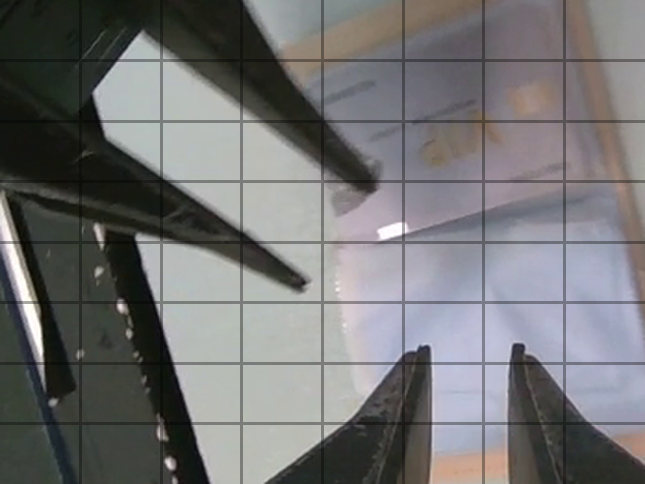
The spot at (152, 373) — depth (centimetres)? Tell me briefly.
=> Close to 34.2 centimeters.
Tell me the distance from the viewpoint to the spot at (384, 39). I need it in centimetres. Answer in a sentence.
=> I'd estimate 26.4 centimeters.
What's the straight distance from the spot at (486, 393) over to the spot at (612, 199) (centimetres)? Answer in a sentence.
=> My estimate is 7.7 centimeters.
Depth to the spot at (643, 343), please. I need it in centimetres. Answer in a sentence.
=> It's roughly 22.6 centimeters from the lens.
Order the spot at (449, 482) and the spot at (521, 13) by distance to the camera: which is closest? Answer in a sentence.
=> The spot at (521, 13) is the nearer one.
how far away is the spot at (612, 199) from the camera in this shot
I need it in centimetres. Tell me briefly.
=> 22.9 centimeters or so.
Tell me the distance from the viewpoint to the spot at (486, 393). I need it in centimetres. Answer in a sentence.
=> The spot at (486, 393) sits about 25.8 centimeters away.
